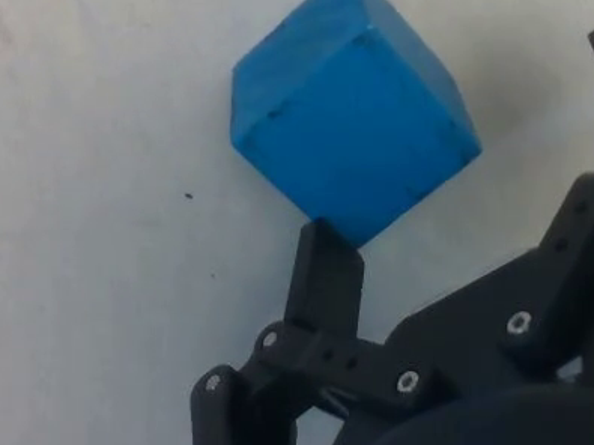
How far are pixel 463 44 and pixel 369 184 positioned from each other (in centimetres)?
6.3

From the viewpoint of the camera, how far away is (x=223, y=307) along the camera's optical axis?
1.084 ft

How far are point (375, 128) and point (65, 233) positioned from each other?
0.124 meters

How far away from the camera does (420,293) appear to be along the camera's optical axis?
331 millimetres

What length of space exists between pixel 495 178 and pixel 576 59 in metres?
0.047

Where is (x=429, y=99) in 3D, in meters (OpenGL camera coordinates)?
(0.035, 0.032, -0.239)

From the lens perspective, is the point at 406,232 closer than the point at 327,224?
No

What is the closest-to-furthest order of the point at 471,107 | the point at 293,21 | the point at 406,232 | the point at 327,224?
the point at 327,224, the point at 293,21, the point at 471,107, the point at 406,232

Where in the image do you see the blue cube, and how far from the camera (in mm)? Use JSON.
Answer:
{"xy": [352, 104], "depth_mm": 237}

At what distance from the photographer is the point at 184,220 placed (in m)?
0.310

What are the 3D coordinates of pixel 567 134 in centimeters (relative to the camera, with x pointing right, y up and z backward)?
(8.9, 2.9, -30.0)

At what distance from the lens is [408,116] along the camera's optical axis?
0.786 feet

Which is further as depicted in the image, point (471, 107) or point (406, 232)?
point (406, 232)

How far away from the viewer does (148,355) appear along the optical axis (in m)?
0.341

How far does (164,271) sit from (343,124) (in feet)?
0.357

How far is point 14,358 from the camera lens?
0.338 metres

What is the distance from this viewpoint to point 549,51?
28.4 centimetres

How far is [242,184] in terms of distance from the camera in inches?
11.96
